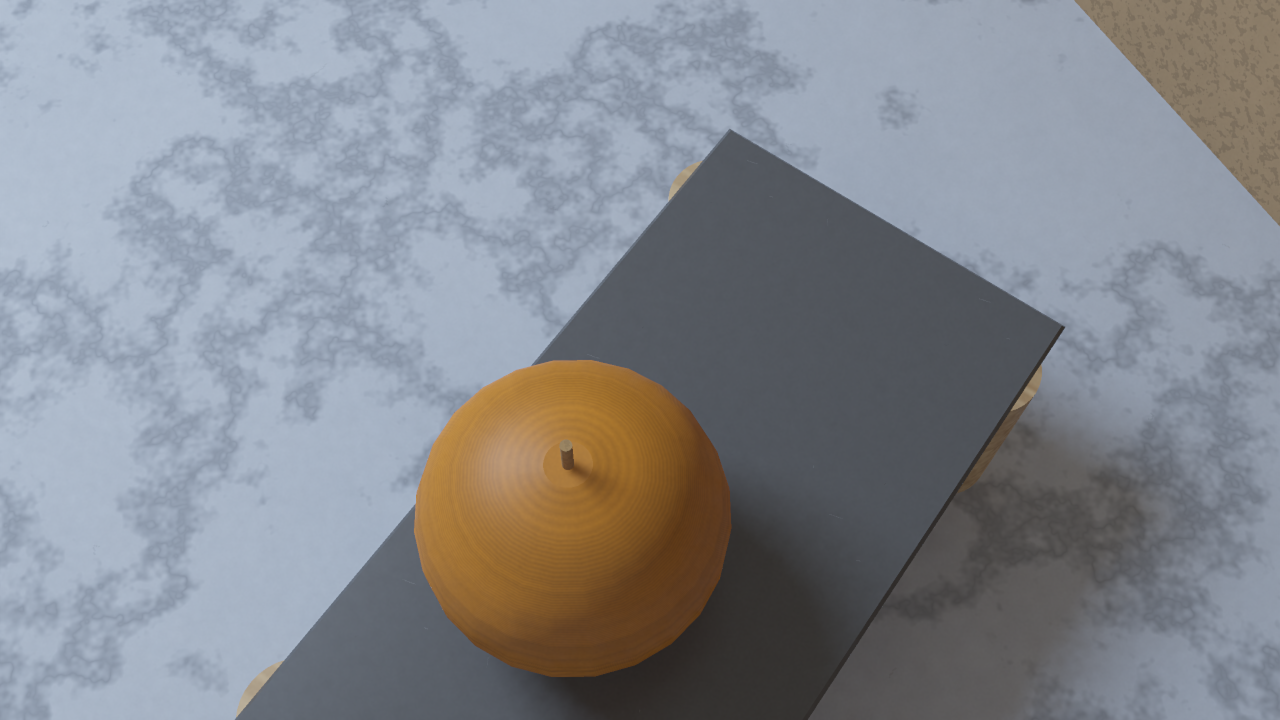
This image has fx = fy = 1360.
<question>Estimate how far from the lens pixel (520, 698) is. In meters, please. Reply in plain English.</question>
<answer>I'd estimate 0.32 m.</answer>
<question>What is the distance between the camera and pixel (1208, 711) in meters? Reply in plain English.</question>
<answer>0.38 m or so.</answer>
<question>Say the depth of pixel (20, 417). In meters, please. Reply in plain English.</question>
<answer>Estimated at 0.41 m.</answer>
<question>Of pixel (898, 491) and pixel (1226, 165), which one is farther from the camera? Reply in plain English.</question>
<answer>The farther one is pixel (1226, 165).</answer>
